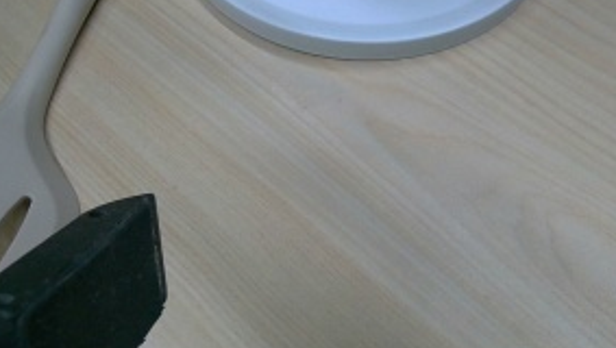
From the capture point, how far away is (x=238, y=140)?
0.697 ft

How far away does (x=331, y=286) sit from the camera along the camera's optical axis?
18.3cm

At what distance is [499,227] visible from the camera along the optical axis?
18.8cm

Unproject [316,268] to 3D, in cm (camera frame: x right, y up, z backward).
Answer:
(0.4, -3.7, -18.6)

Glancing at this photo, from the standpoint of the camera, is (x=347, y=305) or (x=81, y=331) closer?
(x=81, y=331)

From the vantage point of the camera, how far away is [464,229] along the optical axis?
0.188 metres

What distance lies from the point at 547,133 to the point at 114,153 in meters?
0.192

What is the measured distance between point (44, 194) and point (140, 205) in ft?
0.436

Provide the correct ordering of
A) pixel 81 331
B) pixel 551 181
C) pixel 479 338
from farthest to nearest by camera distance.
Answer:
pixel 551 181, pixel 479 338, pixel 81 331

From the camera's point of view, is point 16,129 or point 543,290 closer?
point 543,290

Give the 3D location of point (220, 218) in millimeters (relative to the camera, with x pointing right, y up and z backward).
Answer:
(-35, -18, -198)

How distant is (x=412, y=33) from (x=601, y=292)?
0.136 metres

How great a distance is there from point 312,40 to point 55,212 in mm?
130

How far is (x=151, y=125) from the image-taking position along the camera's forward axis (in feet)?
0.717

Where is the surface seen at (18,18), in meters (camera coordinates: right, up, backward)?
(-0.143, 0.078, -0.249)

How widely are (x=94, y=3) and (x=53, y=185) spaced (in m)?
0.104

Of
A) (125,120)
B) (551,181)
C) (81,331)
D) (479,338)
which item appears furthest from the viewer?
(125,120)

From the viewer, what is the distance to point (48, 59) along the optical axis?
0.744 feet

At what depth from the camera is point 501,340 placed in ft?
0.557

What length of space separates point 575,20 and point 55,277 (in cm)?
25.3

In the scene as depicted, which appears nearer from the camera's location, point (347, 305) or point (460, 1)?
point (347, 305)

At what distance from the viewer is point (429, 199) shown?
195mm

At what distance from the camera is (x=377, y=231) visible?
190mm
